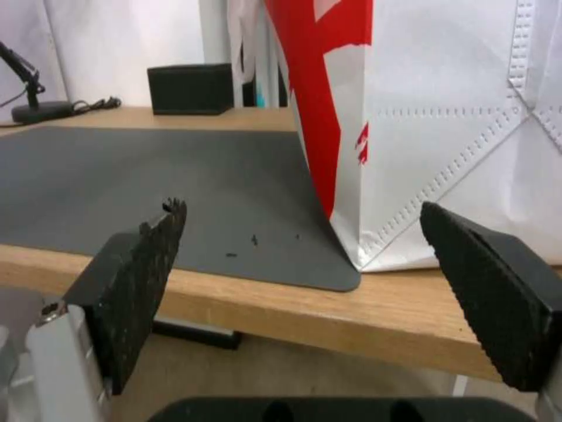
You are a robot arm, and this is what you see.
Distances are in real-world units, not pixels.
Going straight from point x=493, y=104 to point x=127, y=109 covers 950 mm.
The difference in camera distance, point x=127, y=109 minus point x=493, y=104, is 704 mm.
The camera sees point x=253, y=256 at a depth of 246 mm.
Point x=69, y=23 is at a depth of 948 mm.
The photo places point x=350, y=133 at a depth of 207 mm.
